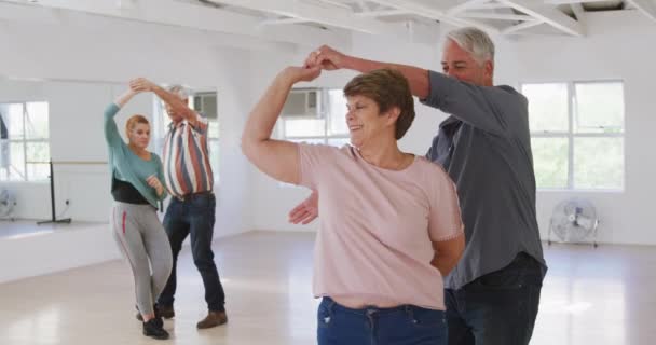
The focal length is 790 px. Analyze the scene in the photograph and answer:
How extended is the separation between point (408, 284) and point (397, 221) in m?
0.15

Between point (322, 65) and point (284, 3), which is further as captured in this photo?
point (284, 3)

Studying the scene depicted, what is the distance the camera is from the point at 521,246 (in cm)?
230

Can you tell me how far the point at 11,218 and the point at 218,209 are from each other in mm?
3182

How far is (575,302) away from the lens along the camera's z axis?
247 inches

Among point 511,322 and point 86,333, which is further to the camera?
point 86,333

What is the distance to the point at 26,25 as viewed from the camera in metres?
7.88

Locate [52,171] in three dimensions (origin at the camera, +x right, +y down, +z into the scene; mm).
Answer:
(-2949, -6, 8430)

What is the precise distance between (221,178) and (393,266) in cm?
902

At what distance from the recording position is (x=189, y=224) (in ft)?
18.4

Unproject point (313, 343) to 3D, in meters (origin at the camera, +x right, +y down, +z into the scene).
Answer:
(-0.09, 1.10, 5.05)

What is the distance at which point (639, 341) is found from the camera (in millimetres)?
5074

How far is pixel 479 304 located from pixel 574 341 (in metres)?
3.06

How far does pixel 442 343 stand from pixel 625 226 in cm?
843

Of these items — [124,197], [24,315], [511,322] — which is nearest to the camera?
[511,322]

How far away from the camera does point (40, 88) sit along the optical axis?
8.20 meters

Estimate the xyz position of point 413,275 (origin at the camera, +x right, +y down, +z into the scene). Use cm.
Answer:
(20, 24, 185)

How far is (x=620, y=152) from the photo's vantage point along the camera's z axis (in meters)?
9.82

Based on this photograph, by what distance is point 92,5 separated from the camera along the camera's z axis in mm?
6500

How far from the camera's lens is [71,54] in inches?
328

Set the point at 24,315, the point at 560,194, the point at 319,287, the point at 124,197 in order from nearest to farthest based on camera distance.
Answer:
the point at 319,287 < the point at 124,197 < the point at 24,315 < the point at 560,194

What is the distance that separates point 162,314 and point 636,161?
21.0 ft

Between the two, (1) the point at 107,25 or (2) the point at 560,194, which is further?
(2) the point at 560,194
